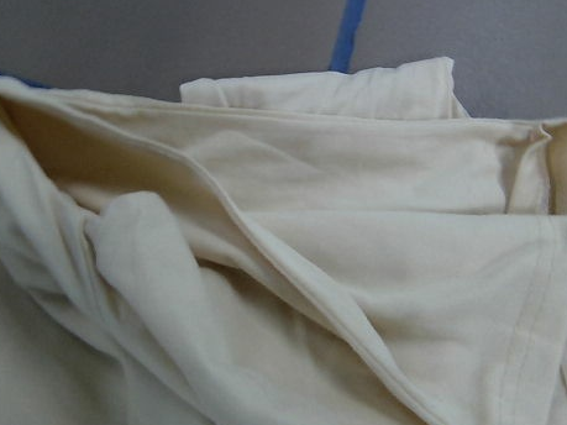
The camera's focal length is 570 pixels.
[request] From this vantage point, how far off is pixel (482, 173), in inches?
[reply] Around 10.5in
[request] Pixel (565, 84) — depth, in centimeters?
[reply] Around 30.3cm
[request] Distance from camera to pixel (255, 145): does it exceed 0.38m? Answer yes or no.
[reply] No
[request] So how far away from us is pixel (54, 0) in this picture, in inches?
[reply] Around 11.3in
